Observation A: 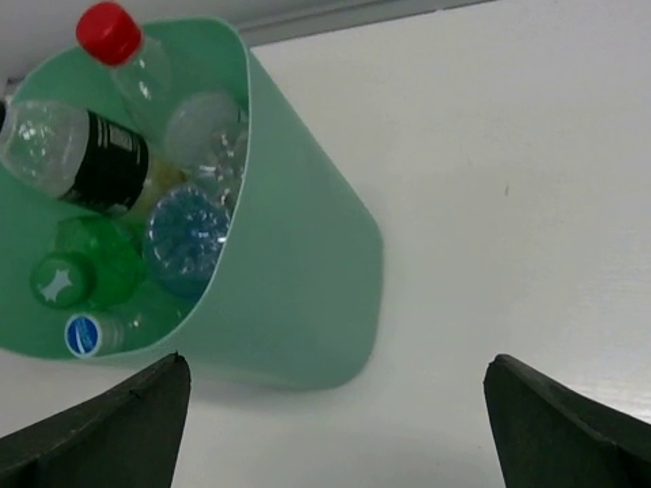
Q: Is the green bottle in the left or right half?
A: left
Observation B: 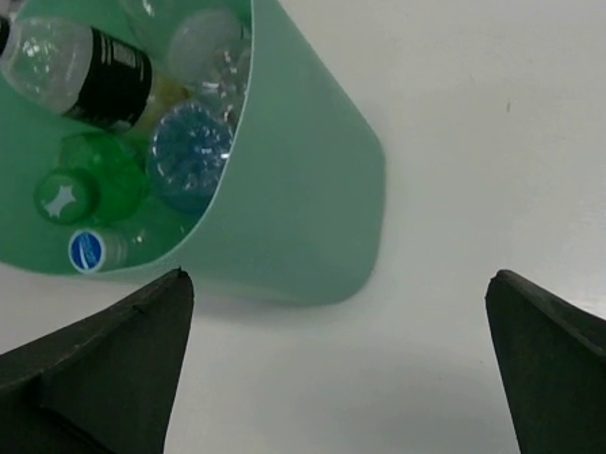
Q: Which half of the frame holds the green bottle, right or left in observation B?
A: left
